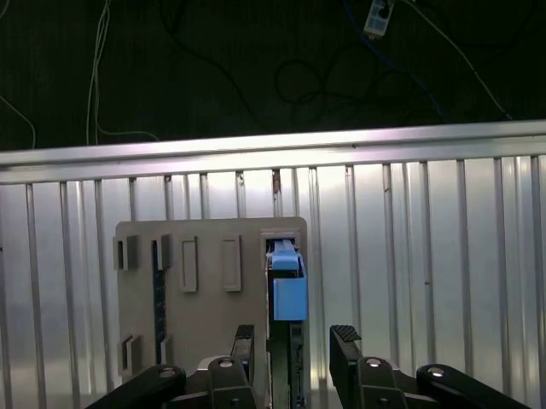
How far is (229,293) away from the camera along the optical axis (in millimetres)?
360

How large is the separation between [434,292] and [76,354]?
0.405m

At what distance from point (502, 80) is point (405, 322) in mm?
1196

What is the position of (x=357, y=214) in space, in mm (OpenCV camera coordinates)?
(93, 5, 367)

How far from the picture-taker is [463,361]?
0.363 m

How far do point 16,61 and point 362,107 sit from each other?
1.282 m

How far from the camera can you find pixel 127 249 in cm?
34.5

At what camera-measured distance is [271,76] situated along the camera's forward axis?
119.8 centimetres

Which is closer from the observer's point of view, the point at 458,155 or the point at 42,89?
the point at 458,155

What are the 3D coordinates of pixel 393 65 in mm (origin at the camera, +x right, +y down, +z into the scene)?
(430, -509, 1182)

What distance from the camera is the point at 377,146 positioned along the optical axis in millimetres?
365

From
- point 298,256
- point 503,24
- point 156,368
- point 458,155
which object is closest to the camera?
point 156,368

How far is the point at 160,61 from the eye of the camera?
1215 mm

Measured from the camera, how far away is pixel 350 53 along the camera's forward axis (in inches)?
46.68

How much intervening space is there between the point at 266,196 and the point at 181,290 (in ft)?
0.446

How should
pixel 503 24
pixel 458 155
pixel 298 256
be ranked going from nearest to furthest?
pixel 298 256 < pixel 458 155 < pixel 503 24

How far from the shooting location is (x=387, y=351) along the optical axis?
365 millimetres

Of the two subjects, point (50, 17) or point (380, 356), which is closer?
point (380, 356)

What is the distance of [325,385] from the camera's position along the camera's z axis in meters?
0.368

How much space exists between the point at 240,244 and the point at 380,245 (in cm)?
15.1

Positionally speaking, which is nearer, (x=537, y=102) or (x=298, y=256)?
(x=298, y=256)

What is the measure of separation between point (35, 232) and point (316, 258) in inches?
12.53

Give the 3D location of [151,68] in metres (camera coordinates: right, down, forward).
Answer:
(-0.435, -0.511, 1.217)
